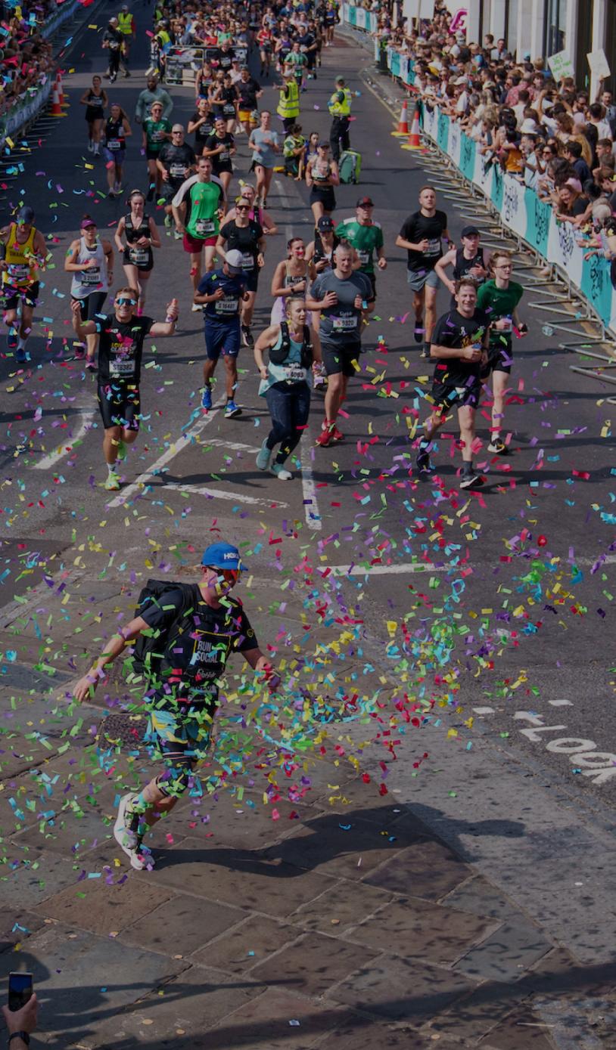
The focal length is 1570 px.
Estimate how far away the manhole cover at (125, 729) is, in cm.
1025.0
